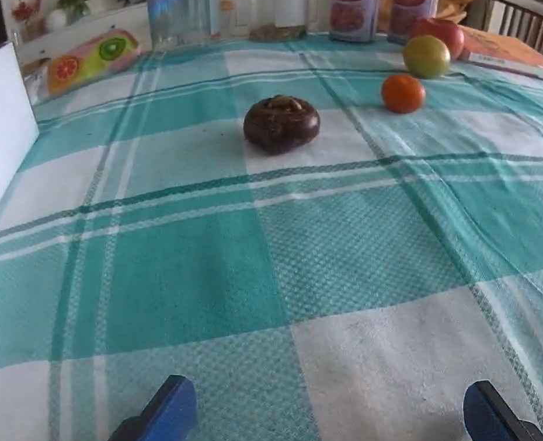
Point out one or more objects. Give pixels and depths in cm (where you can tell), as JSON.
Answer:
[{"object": "clear jar", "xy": [181, 3]}, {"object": "dark brown fruit", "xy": [281, 123], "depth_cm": 20.7}, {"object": "fruit-print pouch", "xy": [90, 58], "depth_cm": 36.4}, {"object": "teal checked tablecloth", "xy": [333, 259], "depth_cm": 15.2}, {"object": "orange mandarin", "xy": [402, 93], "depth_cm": 25.0}, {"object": "green fruit", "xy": [426, 55], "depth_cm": 31.1}]

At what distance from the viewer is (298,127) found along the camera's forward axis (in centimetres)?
20.7

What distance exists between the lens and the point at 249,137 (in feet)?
0.715

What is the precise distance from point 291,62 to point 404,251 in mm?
271

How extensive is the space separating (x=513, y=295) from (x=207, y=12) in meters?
0.427

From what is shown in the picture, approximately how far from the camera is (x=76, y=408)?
0.107 meters

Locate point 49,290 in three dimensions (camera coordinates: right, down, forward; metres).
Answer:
(-0.109, 0.028, 0.149)

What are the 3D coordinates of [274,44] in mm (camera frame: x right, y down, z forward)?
(-4, -225, 419)

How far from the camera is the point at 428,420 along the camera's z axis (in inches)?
3.77

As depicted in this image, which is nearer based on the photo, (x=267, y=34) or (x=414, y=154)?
(x=414, y=154)

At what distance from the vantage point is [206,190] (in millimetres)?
194

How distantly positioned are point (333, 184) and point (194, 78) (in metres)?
0.220

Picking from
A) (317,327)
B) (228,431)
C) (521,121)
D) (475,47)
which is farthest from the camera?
(475,47)

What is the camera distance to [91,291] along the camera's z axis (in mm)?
147

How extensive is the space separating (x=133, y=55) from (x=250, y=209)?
0.320 meters

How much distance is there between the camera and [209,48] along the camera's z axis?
413mm

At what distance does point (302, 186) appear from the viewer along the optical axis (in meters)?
0.191
